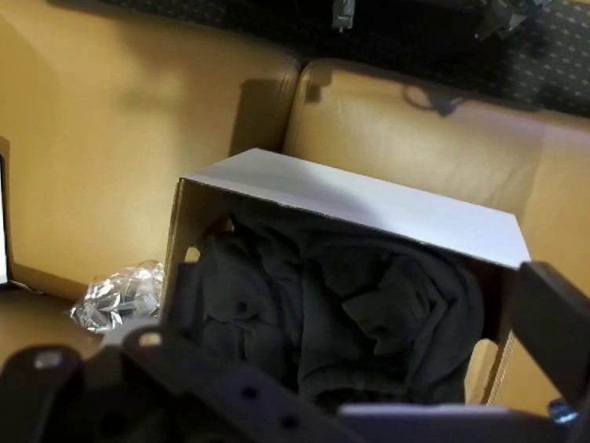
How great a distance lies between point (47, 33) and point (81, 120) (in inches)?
5.65

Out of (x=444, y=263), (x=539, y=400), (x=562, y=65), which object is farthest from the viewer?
(x=562, y=65)

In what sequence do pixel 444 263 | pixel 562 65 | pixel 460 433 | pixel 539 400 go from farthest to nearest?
pixel 562 65
pixel 539 400
pixel 444 263
pixel 460 433

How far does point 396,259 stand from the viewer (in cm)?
64.8

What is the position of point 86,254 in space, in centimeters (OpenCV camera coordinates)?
(-34.8, 5.6, 93.7)

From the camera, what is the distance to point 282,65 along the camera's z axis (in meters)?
0.88

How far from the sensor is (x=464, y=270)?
65.9cm

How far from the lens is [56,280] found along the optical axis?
962 mm

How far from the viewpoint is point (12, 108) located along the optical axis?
907 millimetres

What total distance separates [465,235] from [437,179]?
0.23 meters

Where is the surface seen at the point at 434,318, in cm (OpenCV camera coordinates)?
(15.2, 10.7, 64.4)

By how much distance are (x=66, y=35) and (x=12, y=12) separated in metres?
0.10

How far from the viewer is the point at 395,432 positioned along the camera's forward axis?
0.309 ft

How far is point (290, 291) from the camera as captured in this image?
67.0 cm

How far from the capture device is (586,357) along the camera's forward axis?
5.19 inches

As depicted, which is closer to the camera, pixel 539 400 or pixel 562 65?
pixel 539 400

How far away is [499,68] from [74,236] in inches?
36.49

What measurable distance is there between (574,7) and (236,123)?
0.80 meters

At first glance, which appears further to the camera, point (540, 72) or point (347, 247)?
point (540, 72)

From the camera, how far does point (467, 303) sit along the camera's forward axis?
65.3cm

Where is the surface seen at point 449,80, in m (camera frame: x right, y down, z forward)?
(0.327, -0.301, 1.265)

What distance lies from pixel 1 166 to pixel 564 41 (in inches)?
44.22
